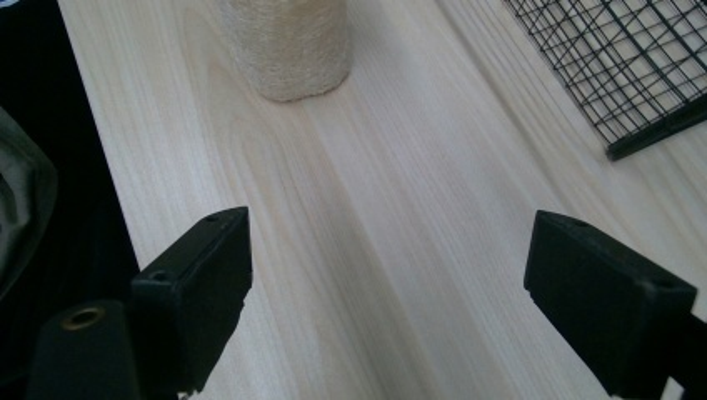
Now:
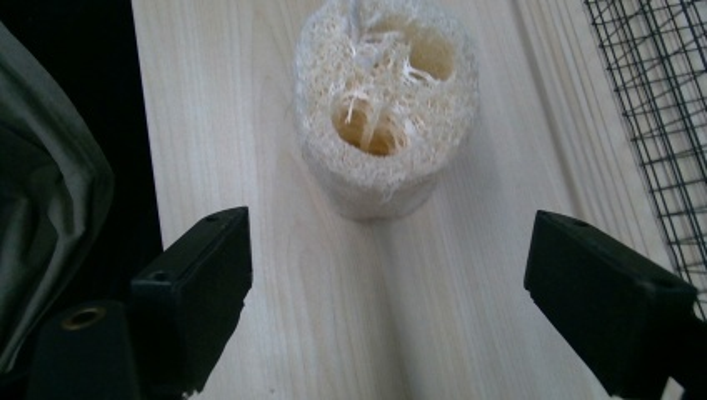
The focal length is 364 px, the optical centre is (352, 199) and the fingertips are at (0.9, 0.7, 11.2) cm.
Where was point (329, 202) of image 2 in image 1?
[261, 91]
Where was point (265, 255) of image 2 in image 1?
[210, 150]
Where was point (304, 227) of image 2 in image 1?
[241, 119]
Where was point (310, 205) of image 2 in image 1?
[245, 101]
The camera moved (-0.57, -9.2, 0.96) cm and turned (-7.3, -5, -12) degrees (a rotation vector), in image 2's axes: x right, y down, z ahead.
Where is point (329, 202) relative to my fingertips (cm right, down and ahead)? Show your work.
In image 1: (261, 91)
Lens distortion: small
Corrected for the turn = (261, 91) rotated by (7.3, 5, 12) degrees = (320, 27)
Parallax in y = 27 - 202 = -175 px
Pixels from centre = 27 - 199 = -172 px
Depth = (focal length * move down - pixels from centre * move ahead) / parallax = (364 * (-9.2) - (-172) * 0.96) / (-175) = (-3348.8 - (-165.12)) / (-175) = -3183.68 / (-175) = 18.2 cm
Right of the camera = (x - centre x) * depth / focal length = (329 - 352) * 18.2 / 364 = -1.1 cm
Down from the camera = (y - centre y) * depth / focal length = (202 - 199) * 18.2 / 364 = 0.1 cm
Offset = (right, down, depth) - fingertips = (-1.1, 0.1, 18.2) - (0.9, 0.7, 11.2) = (-2.0, -0.6, 7.0) cm
Would closing now pinch that exact spot? no
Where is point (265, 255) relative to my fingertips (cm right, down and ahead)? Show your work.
In image 1: (210, 150)
Lens distortion: small
Corrected for the turn = (210, 150) rotated by (7.3, 5, 12) degrees = (260, 79)
Parallax in y = 79 - 255 = -176 px
Pixels from centre = 79 - 199 = -120 px
Depth = (focal length * move down - pixels from centre * move ahead) / parallax = (364 * (-9.2) - (-120) * 0.96) / (-176) = (-3348.8 - (-115.2)) / (-176) = -3233.6 / (-176) = 18.4 cm
Right of the camera = (x - centre x) * depth / focal length = (265 - 352) * 18.4 / 364 = -4.4 cm
Down from the camera = (y - centre y) * depth / focal length = (255 - 199) * 18.4 / 364 = 2.8 cm
Offset = (right, down, depth) - fingertips = (-4.4, 2.8, 18.4) - (0.9, 0.7, 11.2) = (-5.3, 2.1, 7.2) cm
Would closing now pinch that exact spot? no
